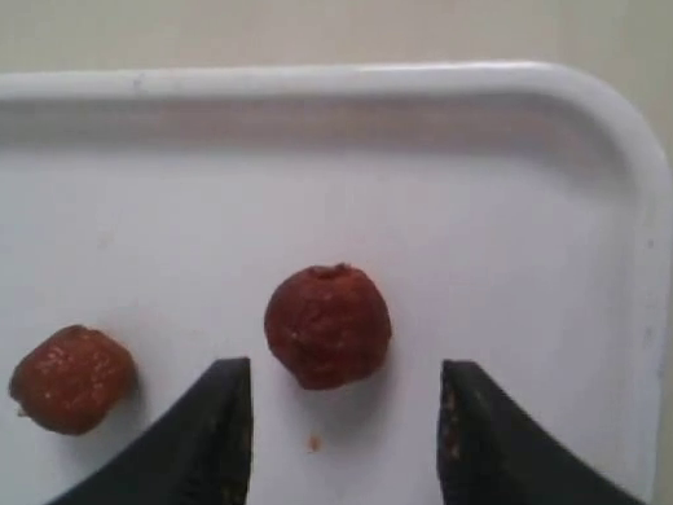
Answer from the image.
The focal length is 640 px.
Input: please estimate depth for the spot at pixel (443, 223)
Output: 5.6 inches
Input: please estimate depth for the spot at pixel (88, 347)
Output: 6.0 inches
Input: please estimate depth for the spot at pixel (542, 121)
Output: 5.2 inches
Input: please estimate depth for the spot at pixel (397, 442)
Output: 6.0 inches
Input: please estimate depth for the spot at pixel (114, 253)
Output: 6.4 inches
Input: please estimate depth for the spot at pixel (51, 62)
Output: 6.3 inches
